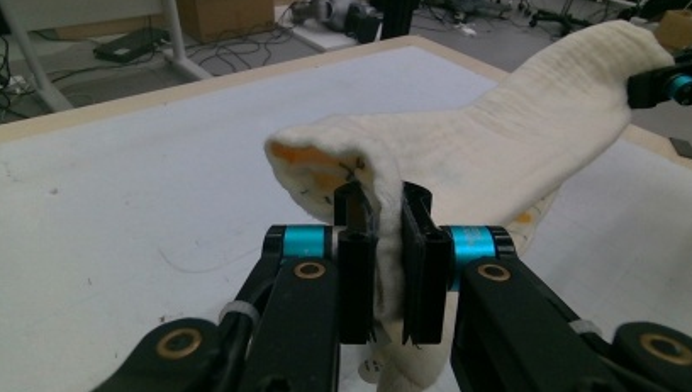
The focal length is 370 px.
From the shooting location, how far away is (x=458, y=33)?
9.296 feet

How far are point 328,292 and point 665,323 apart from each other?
0.284 m

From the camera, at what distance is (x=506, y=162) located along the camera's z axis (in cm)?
18.5

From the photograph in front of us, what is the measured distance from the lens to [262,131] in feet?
1.203

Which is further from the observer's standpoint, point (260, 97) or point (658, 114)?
point (658, 114)

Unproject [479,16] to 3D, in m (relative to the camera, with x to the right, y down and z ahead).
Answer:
(1.166, -1.575, 3.211)

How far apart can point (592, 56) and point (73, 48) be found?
2.501 metres

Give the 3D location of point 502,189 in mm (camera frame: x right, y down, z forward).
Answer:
(73, -3, 172)

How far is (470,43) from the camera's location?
267.8 cm

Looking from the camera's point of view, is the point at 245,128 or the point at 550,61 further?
the point at 245,128

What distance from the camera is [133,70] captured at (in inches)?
73.15

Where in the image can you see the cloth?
(492, 151)

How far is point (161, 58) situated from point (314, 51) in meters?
0.879

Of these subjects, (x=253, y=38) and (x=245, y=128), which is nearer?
(x=245, y=128)

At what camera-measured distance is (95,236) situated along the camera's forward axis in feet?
0.822

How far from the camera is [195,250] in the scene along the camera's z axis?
250 millimetres

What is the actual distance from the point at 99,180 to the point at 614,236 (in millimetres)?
420

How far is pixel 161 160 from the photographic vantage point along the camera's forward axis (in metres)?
0.319
